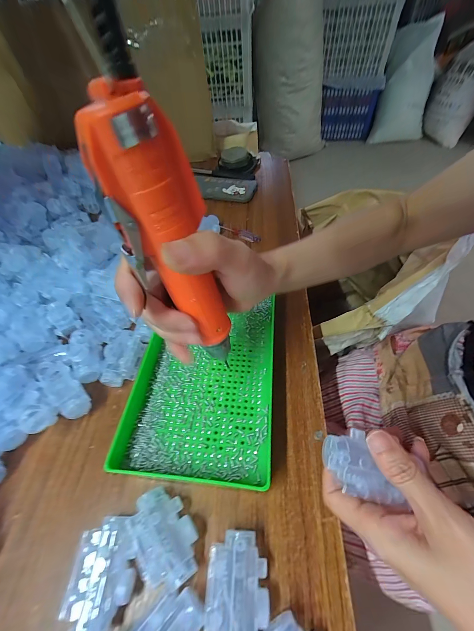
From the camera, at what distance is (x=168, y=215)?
0.457ft

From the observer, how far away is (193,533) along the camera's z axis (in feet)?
0.74

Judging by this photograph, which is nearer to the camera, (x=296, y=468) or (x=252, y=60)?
(x=296, y=468)

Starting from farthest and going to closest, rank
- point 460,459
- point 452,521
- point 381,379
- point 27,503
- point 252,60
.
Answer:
point 252,60, point 381,379, point 460,459, point 27,503, point 452,521

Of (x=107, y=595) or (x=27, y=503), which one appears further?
(x=27, y=503)

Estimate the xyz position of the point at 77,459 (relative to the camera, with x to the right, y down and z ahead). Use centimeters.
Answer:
(-16.7, 15.1, 27.9)

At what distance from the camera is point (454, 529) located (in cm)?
15.2

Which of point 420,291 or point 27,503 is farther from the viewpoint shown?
point 420,291

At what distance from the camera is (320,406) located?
0.30 m

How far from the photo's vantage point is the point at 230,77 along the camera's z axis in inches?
58.53

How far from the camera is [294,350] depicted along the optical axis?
343mm

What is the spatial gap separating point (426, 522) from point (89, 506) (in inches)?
10.79

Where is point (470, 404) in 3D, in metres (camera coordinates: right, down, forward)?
(0.260, 0.100, 0.297)

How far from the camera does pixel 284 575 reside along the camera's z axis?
21.6 centimetres

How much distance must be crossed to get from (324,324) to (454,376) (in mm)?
171

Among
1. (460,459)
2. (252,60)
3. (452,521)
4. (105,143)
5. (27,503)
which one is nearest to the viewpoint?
(105,143)

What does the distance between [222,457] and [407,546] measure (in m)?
0.16

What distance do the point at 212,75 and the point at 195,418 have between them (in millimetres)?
1847

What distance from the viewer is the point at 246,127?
742 mm

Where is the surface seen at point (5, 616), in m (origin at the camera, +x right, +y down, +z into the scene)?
(-0.185, 0.240, 0.212)

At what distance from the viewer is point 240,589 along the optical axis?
19.6 centimetres

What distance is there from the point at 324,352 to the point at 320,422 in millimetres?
165

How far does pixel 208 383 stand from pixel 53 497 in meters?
0.18
